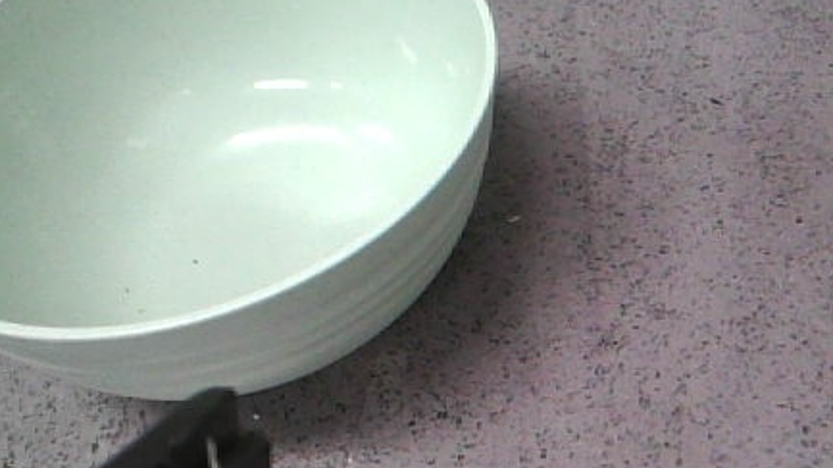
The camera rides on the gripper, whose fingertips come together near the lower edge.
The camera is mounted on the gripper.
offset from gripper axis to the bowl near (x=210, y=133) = 14.2 cm left / 4.6 cm down
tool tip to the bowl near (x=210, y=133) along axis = 27.9 cm
